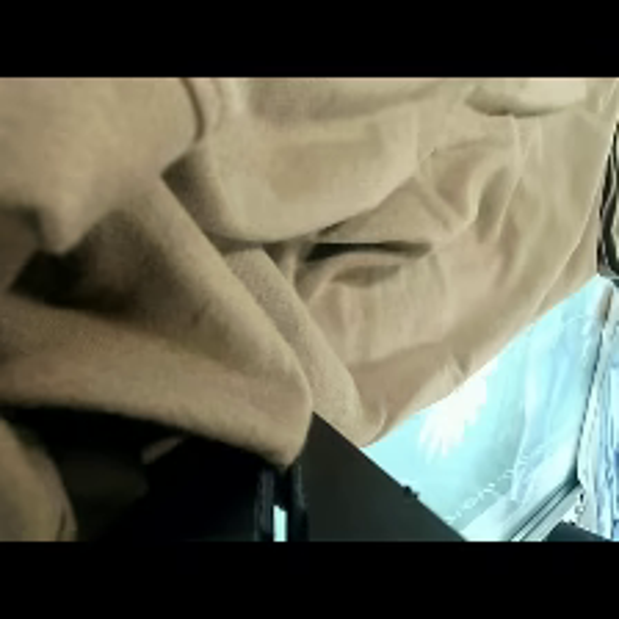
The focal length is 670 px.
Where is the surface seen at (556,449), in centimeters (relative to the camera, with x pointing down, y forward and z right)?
(12.0, 61.8, 25.0)

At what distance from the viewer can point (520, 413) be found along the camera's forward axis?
20.23 inches

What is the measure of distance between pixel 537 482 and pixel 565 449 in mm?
71

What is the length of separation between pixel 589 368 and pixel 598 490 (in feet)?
0.644

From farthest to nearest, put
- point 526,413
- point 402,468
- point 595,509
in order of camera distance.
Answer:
point 595,509
point 526,413
point 402,468

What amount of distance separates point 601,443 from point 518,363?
0.996 feet

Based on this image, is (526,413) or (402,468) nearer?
(402,468)

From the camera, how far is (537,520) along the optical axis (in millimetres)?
608

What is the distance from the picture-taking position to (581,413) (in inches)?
25.96

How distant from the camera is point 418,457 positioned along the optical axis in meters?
0.386

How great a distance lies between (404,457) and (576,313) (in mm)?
278

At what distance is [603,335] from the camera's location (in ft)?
2.143

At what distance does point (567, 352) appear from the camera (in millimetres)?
574

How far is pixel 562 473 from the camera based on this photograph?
0.650m

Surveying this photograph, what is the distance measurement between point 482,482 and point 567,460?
0.225 metres

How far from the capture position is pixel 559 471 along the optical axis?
641mm

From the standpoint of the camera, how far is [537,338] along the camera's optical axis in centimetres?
50.4

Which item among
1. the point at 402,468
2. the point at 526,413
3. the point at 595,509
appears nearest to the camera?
the point at 402,468

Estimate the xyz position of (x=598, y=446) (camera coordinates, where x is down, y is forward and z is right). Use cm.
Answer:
(13.5, 71.2, 33.2)

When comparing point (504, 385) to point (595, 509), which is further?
point (595, 509)

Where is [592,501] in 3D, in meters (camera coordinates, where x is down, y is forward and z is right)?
(0.206, 0.755, 0.346)

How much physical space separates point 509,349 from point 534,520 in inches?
8.82
